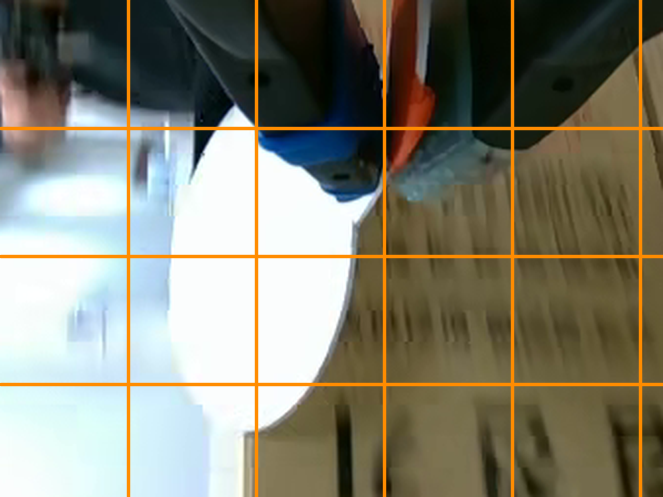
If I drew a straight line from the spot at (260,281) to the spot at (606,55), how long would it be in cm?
Approximately 9 cm.
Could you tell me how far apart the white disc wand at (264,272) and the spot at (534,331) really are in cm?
Approximately 6 cm.
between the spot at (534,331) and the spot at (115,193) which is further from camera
The spot at (115,193).
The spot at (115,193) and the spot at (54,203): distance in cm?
Approximately 24 cm.
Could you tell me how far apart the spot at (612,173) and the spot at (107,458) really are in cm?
Approximately 215 cm.
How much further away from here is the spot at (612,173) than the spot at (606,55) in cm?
Approximately 11 cm.
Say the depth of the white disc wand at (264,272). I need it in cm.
Approximately 15 cm.
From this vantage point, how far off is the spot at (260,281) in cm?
Approximately 15 cm.
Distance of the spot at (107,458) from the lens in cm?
Approximately 214 cm.
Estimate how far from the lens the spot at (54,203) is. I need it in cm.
Approximately 298 cm.
